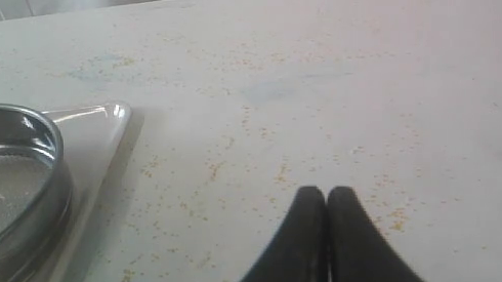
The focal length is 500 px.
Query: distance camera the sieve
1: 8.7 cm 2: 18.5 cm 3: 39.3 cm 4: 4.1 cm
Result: 3: 39.3 cm
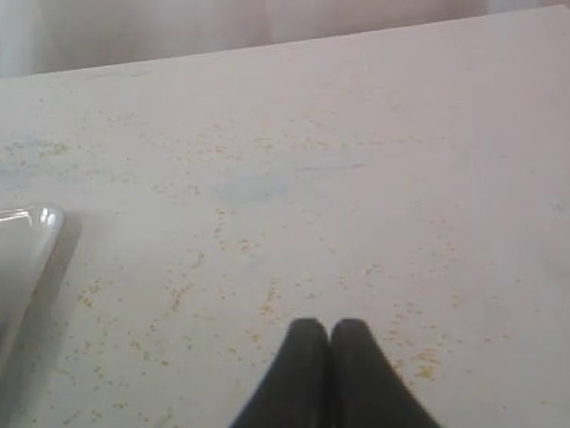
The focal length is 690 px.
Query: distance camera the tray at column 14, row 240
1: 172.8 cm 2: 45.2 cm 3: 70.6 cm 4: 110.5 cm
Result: 2: 45.2 cm
